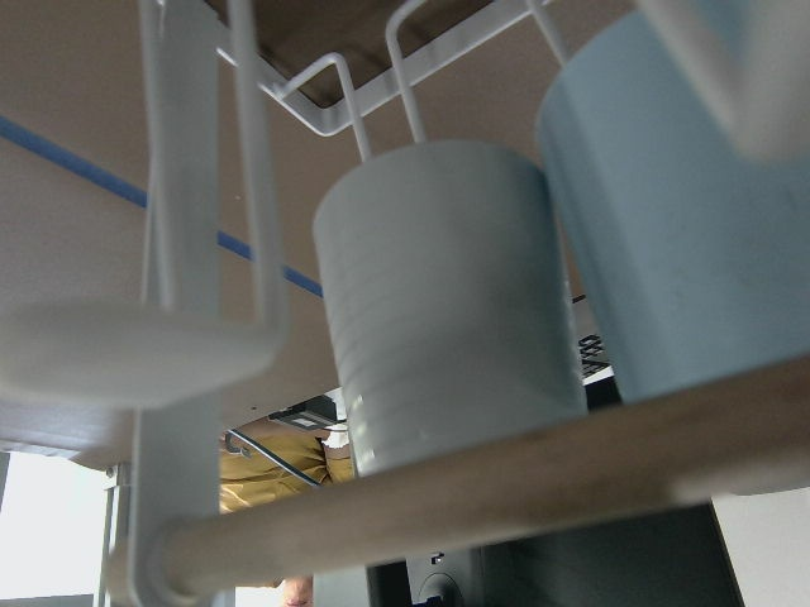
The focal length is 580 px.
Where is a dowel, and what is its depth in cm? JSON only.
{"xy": [732, 435], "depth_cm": 6.4}
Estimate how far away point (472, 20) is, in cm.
20.6
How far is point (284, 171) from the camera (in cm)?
26.5
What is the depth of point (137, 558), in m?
0.103
